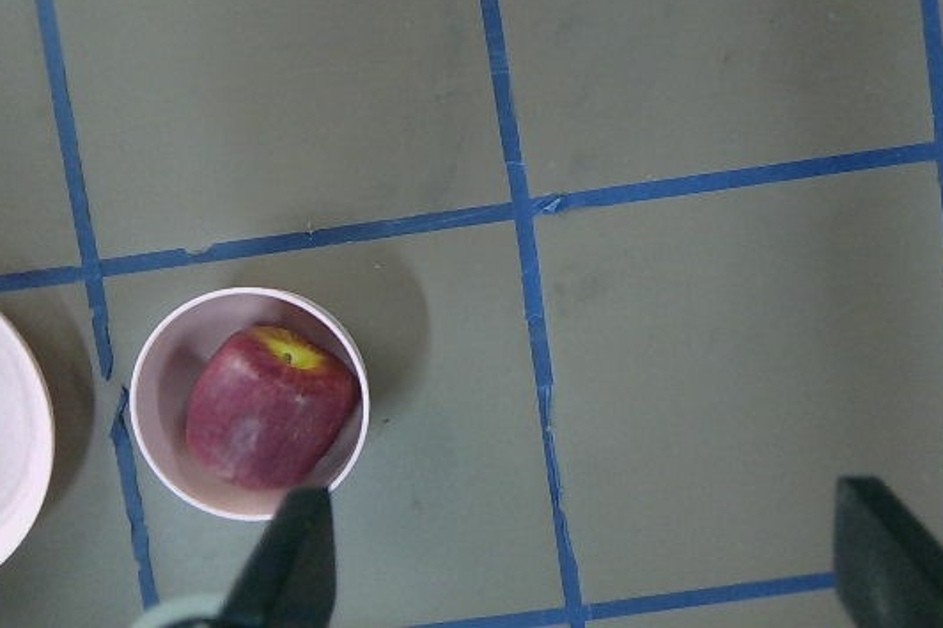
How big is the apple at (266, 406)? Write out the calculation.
Physical size ≈ 7.7 cm
Opposite edges: (224, 477), (307, 341)
Size in the image = √((307 - 224)² + (477 - 341)²) = 159 px
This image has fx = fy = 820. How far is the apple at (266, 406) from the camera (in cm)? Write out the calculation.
Depth = focal length · physical size / size in the image = 820 · 7.7 / 159 = 39.7 cm
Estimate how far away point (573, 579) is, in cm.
47.2
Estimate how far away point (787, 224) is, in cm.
45.2
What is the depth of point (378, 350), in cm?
46.2
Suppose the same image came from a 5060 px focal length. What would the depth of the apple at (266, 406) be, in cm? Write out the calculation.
Depth = focal length · physical size / size in the image = 5060 · 7.7 / 159 = 245.0 cm
